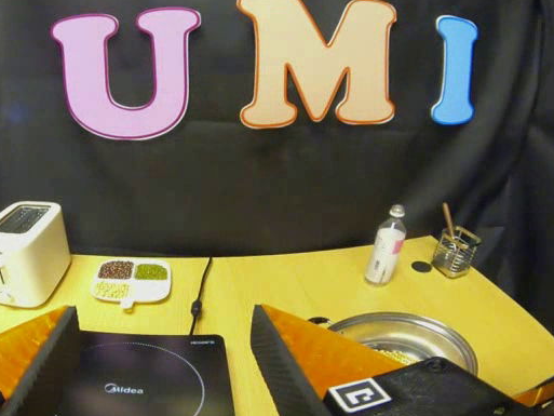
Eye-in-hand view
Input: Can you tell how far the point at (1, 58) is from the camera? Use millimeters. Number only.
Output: 492
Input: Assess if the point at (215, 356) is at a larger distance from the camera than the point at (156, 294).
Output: no
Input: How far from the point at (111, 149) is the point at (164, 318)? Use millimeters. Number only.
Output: 391
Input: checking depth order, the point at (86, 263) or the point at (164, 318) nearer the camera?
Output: point at (164, 318)
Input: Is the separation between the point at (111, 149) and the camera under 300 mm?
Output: no
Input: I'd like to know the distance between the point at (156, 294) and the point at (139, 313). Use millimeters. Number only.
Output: 57
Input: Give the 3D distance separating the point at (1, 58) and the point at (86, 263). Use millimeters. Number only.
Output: 563
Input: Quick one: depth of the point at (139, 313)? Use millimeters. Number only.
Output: 554
